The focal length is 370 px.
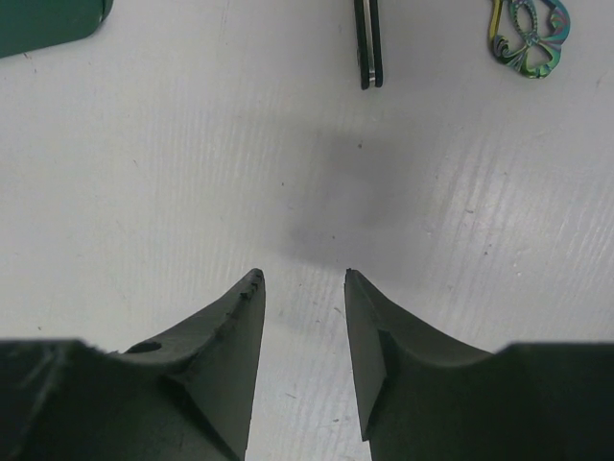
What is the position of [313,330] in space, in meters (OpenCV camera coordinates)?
(0.002, 0.049, 0.186)

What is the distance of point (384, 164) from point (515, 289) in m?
0.077

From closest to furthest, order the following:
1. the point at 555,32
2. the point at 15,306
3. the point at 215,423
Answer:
1. the point at 215,423
2. the point at 555,32
3. the point at 15,306

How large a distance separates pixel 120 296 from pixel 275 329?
0.303 feet

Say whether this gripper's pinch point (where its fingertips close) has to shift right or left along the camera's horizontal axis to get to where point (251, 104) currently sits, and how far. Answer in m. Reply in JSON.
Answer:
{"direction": "left", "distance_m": 0.023}

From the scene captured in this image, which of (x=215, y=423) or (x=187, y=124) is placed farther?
(x=187, y=124)

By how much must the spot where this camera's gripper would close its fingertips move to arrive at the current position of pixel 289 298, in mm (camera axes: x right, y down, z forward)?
(-8, 14, 35)

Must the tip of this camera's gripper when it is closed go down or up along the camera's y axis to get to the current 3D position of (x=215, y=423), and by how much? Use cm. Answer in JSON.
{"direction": "down", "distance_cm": 1.8}

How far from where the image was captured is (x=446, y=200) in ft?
0.508

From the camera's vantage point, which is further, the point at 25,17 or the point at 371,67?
the point at 25,17

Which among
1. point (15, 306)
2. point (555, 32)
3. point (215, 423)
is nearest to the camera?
point (215, 423)

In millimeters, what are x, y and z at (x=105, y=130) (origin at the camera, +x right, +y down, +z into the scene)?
(-101, -51, 184)

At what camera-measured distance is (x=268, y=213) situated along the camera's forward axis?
175 millimetres

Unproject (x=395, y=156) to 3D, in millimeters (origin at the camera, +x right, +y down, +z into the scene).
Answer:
(36, -32, 155)

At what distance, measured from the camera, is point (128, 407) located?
4.3 cm

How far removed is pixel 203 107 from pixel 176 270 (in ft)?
0.277

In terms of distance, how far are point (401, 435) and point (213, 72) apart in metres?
0.155

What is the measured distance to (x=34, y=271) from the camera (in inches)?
8.65

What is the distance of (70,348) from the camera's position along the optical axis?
34 millimetres

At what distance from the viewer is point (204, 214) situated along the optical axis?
183 millimetres

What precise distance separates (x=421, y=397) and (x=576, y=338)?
0.143 meters

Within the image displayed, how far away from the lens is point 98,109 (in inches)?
7.15

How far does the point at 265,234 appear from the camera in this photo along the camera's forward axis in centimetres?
17.8

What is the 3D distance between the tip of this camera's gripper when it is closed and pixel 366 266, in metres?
0.035

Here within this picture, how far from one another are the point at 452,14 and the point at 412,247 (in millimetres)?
91

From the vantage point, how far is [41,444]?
0.098 ft

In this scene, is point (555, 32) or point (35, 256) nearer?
point (555, 32)
